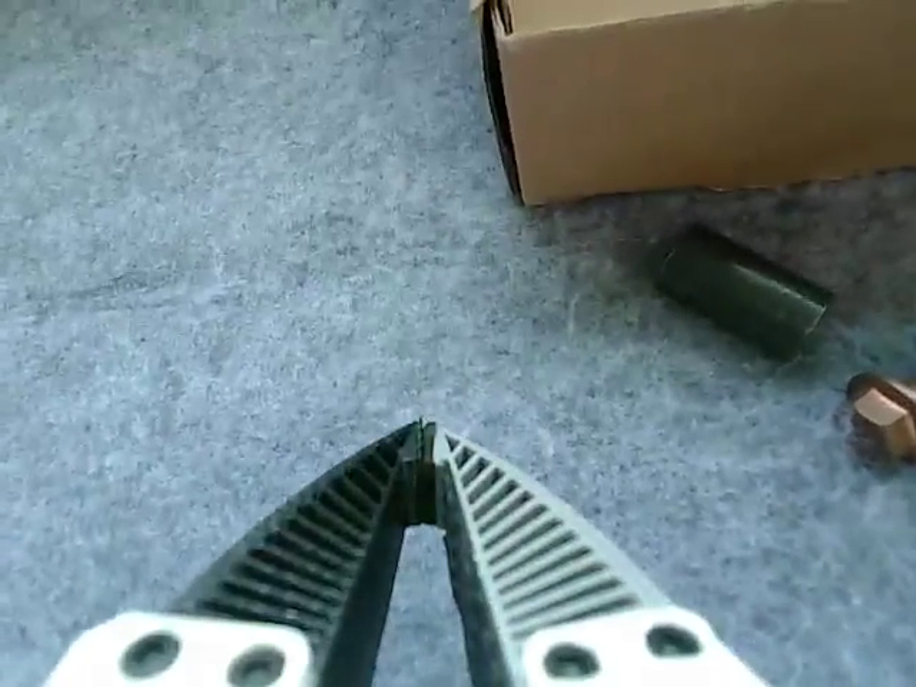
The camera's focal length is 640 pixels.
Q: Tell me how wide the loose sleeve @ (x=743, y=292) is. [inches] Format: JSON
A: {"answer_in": 0.7}
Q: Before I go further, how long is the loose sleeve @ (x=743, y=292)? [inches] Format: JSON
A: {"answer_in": 1.6}
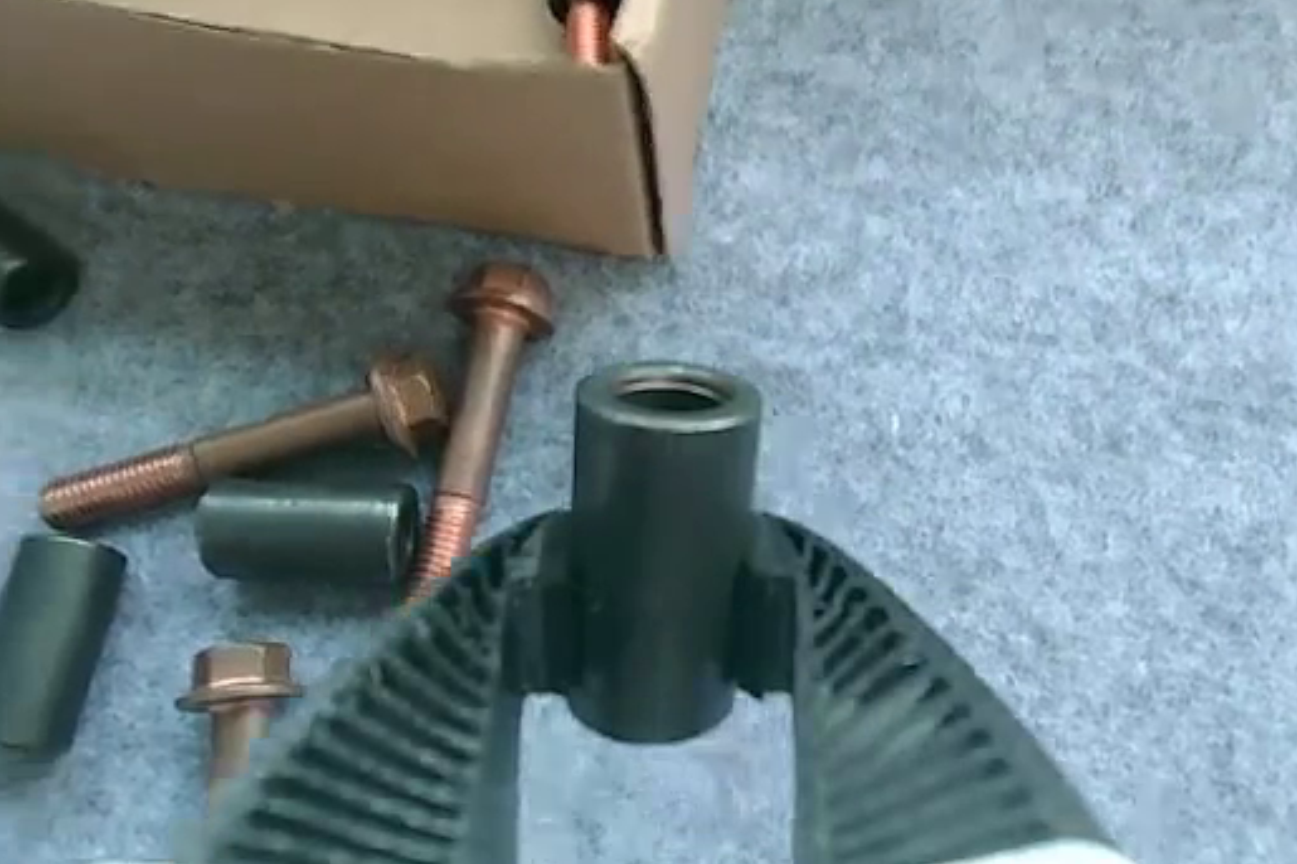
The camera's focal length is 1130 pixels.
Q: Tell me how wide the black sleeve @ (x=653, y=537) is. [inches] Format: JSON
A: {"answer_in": 0.7}
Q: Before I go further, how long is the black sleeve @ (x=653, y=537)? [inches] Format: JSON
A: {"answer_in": 1.6}
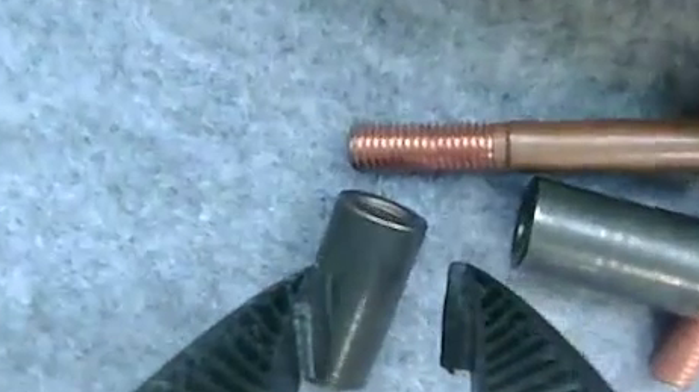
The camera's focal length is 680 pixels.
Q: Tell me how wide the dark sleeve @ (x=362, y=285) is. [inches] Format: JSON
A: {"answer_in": 0.6}
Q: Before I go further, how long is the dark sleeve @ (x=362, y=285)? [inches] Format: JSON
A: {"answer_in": 1.3}
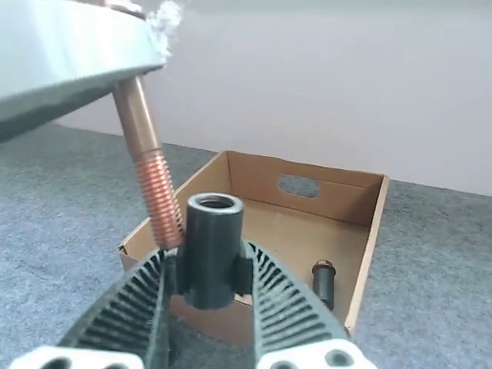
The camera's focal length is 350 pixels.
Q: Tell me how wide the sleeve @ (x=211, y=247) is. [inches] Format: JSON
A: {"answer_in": 0.9}
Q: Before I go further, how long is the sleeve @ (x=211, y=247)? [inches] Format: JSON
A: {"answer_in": 1.6}
